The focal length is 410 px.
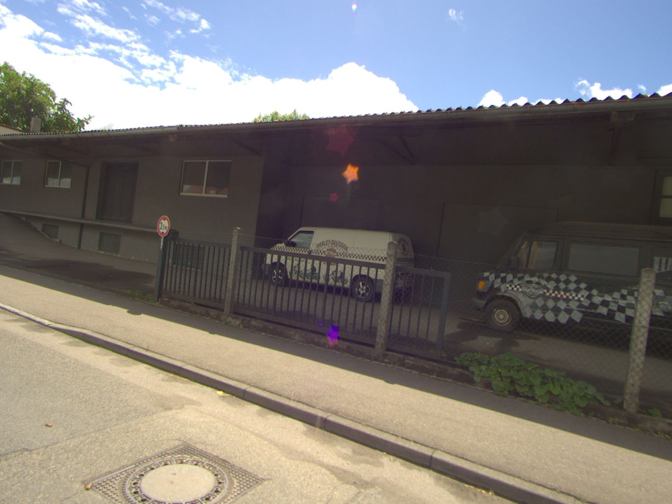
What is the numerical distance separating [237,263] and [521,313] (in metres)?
6.04

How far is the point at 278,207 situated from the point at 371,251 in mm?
4830

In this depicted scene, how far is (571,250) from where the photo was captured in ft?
27.7

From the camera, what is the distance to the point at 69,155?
16.6 meters

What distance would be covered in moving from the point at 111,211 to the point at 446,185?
14487mm

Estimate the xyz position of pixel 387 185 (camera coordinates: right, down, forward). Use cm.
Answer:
(162, -203, 1319)

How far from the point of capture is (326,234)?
12.0 meters

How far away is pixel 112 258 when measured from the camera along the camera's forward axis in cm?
1660

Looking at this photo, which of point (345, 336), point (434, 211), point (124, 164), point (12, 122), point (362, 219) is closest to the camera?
point (345, 336)

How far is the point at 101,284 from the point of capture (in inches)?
407

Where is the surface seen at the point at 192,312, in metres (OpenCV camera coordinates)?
(-2.80, 1.14, 7.97)

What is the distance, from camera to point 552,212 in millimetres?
10985

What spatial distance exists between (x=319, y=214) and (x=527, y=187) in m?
6.52

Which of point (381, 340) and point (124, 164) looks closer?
point (381, 340)

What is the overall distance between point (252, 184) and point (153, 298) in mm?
6129

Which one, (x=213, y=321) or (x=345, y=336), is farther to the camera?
(x=213, y=321)

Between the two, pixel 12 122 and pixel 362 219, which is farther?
pixel 12 122

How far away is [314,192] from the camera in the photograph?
47.7 ft

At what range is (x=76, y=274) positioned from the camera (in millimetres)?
11533

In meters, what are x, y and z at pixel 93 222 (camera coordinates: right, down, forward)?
(-10.34, -1.19, 17.44)

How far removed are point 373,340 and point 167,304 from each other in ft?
14.6

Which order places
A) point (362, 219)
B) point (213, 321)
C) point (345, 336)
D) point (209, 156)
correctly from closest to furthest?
point (345, 336), point (213, 321), point (362, 219), point (209, 156)

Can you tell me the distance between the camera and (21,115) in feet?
121
